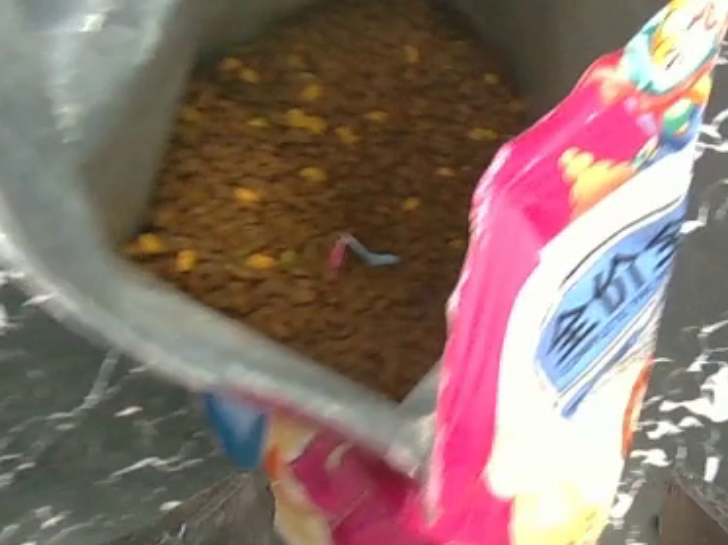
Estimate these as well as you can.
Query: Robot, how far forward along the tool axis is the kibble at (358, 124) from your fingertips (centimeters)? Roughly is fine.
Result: 23 centimeters
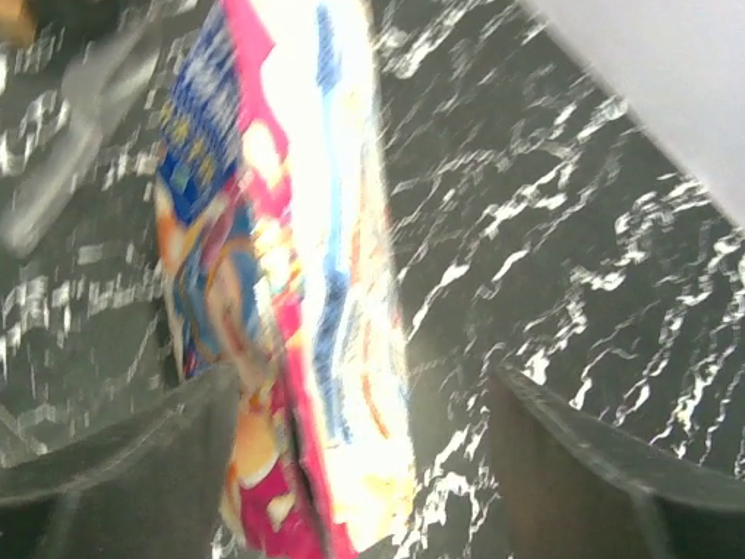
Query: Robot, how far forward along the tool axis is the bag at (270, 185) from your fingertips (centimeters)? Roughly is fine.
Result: 9 centimeters
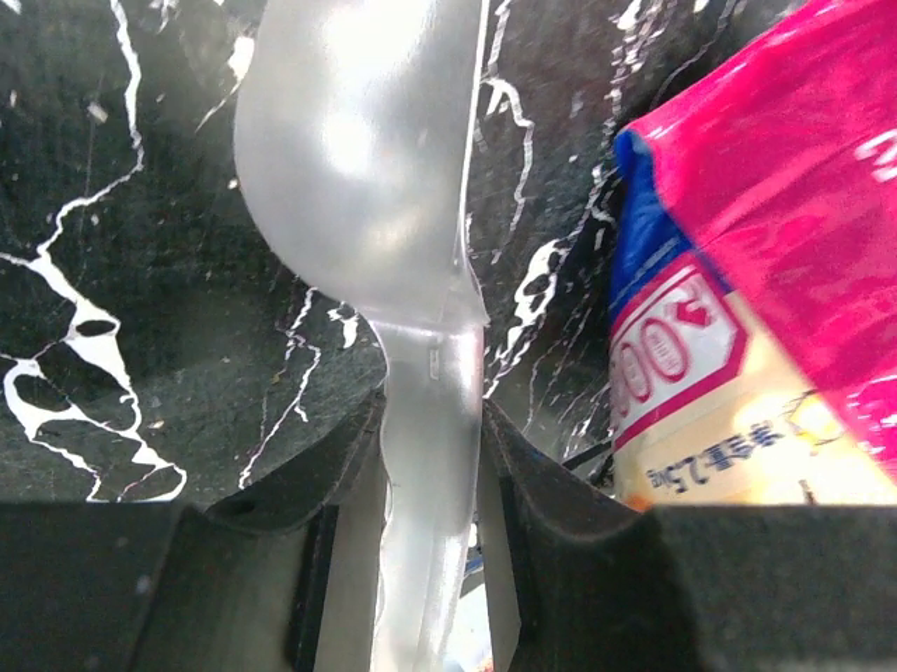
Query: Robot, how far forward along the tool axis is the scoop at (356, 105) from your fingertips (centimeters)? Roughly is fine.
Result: 3 centimeters
